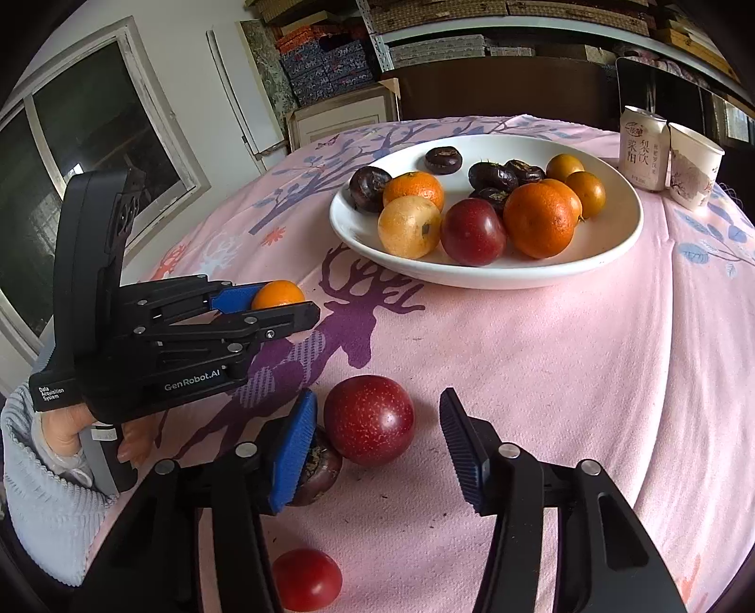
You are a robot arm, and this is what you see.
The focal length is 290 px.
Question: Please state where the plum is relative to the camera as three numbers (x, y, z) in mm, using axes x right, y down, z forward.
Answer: [-4, 37, 103]

